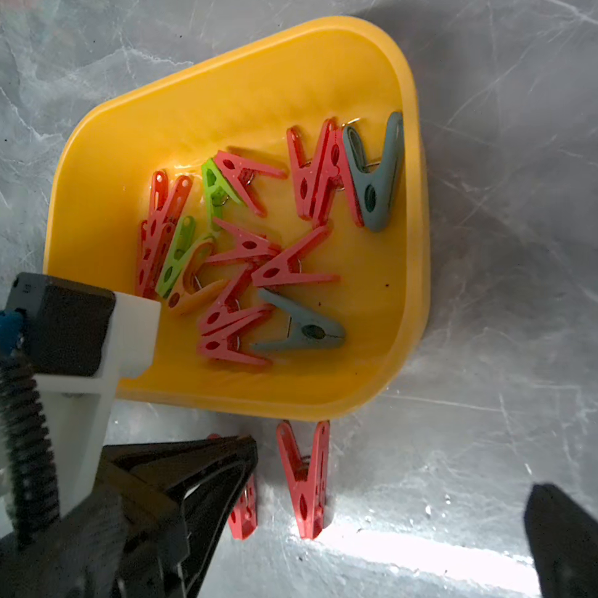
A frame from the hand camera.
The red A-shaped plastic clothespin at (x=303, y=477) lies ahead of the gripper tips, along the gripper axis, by ninety millimetres.
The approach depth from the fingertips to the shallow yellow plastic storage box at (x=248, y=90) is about one hundred eighty-six millimetres.
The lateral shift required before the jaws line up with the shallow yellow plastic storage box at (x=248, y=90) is thirty-seven millimetres to the left.
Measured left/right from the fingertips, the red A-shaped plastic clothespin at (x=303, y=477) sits five millimetres to the left.
